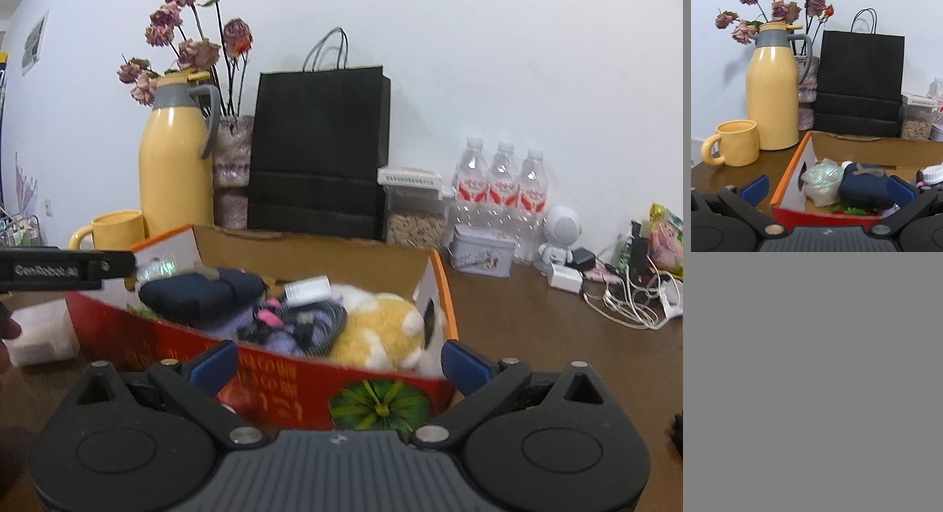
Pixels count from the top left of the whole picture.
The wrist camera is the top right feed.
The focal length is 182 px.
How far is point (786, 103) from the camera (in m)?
0.42
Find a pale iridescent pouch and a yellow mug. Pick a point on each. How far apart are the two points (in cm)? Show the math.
Pale iridescent pouch: pixel (823, 182), depth ≈ 23.4 cm
Yellow mug: pixel (737, 143), depth ≈ 32.5 cm
Difference across the image ≈ 17.6 cm
Depth difference = 32.5 - 23.4 = 9.1 cm
Distance = √(difference across the image² + depth difference²) = √(17.6² + 9.1²) = 19.8 cm
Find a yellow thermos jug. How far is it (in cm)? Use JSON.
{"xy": [774, 94], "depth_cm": 39.2}
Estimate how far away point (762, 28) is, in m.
0.37
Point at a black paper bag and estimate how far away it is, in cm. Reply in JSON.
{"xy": [859, 84], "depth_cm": 51.4}
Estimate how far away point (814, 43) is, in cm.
59.0
